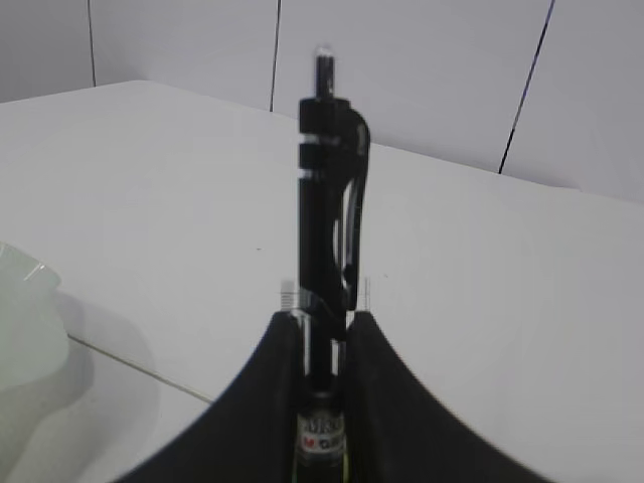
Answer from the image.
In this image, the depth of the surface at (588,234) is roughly 23.0 inches.
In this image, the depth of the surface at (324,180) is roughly 4.1 inches.
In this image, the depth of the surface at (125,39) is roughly 37.6 inches.
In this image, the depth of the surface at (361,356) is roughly 3.7 inches.
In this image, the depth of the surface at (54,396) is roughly 11.0 inches.
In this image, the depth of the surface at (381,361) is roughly 3.6 inches.
